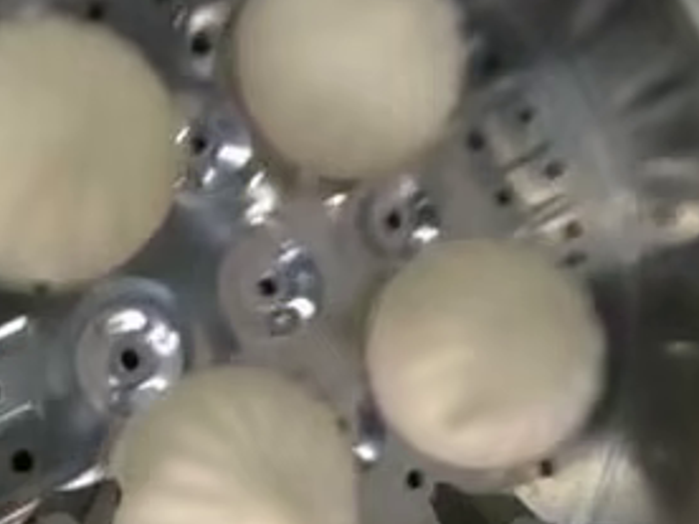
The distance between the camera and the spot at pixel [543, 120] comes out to 31 cm.
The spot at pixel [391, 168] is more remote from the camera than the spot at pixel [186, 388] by 4 cm.
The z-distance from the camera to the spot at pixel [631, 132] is 30 cm.
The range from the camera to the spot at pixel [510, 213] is 31 cm.
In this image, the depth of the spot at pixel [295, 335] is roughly 27 cm.
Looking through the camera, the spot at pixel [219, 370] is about 24 cm away.
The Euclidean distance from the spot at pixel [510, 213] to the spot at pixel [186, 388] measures 14 cm.
